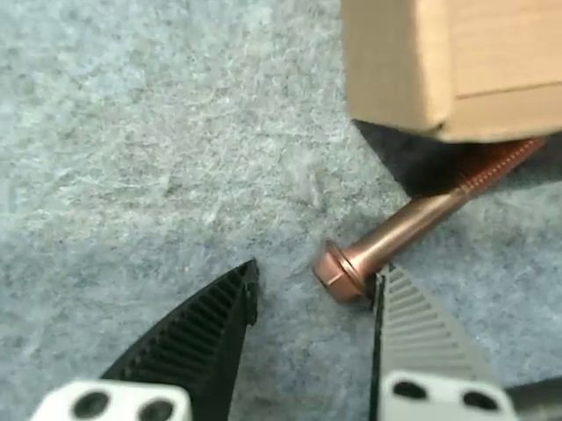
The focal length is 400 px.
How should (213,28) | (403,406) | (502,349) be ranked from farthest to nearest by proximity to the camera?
(502,349), (213,28), (403,406)

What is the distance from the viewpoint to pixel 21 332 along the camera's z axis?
0.123 meters

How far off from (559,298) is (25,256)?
0.539 feet

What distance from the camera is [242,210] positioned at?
115 mm

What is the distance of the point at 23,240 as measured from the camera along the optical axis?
115 mm

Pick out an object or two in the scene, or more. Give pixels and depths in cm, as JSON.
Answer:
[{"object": "bolt", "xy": [404, 232], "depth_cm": 10.9}]

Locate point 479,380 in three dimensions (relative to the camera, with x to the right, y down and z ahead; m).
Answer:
(0.036, 0.031, 0.073)

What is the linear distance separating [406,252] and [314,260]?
0.028 meters

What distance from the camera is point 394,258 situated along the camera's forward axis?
4.74 inches

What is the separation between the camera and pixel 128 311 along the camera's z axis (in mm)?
122

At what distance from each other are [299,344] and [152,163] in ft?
0.235

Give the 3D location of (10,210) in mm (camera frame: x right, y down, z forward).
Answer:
(-77, 0, 113)

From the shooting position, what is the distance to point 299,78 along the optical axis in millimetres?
106

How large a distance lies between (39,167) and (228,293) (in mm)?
63

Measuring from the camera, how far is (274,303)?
0.403 feet

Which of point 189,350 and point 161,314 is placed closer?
point 189,350

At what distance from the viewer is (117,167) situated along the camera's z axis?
111 mm

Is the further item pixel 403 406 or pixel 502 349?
pixel 502 349
